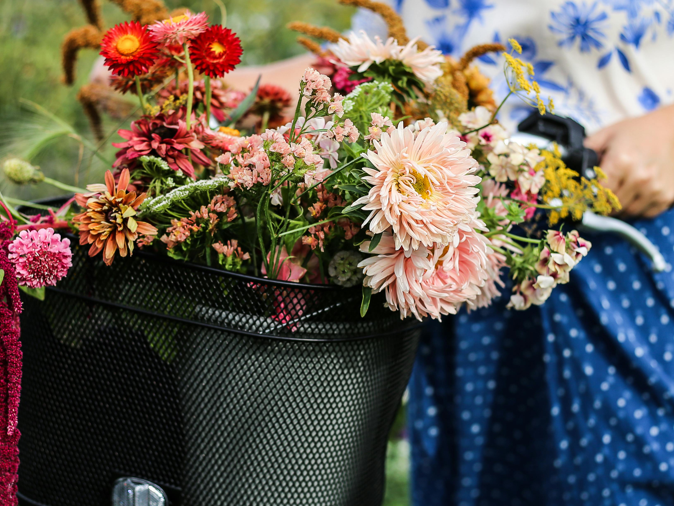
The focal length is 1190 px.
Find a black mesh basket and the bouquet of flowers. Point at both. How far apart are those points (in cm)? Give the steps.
Black mesh basket: pixel (212, 407), depth ≈ 97.9 cm
Bouquet of flowers: pixel (263, 187), depth ≈ 91.1 cm
Offset in the image plane ≈ 18.1 cm
Depth offset = 97.9 - 91.1 = 6.8 cm
Total distance = sqrt(offset in the image plane^2 + depth offset^2) = sqrt(18.1^2 + 6.8^2) = 19.3 cm
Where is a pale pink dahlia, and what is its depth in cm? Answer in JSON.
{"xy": [435, 275], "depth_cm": 90.6}
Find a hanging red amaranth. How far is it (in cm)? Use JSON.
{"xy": [0, 386], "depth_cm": 90.3}
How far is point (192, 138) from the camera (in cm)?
94.0
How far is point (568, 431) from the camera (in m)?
1.352
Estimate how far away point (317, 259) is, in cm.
97.2
